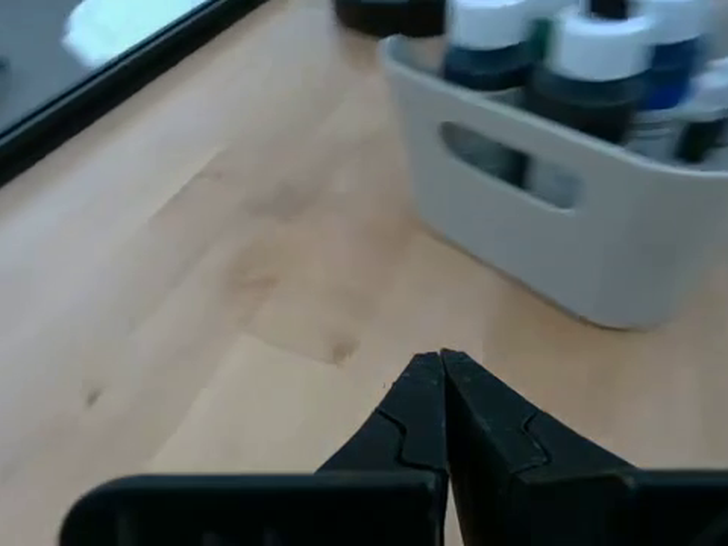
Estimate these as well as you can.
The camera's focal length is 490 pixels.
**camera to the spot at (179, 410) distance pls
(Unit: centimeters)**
~19.2 centimeters

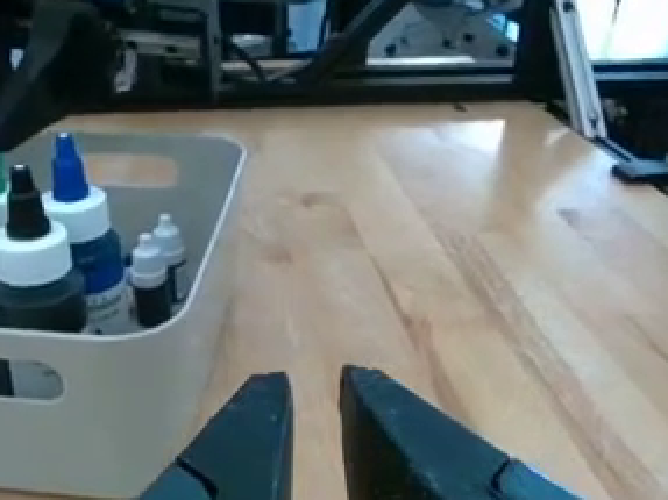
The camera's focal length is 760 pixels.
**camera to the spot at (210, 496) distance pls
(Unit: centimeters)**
~6.7 centimeters

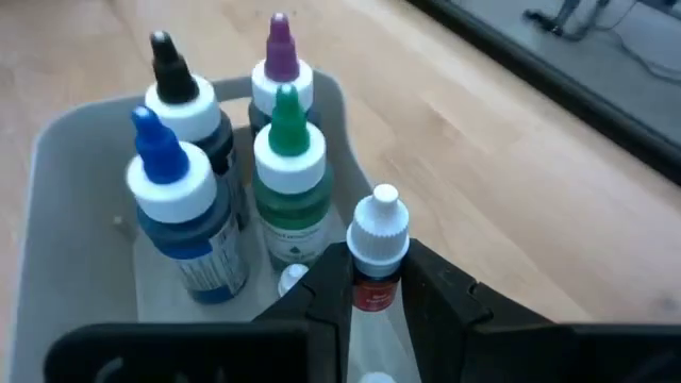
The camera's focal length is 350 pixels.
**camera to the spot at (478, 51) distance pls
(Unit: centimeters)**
~36.7 centimeters

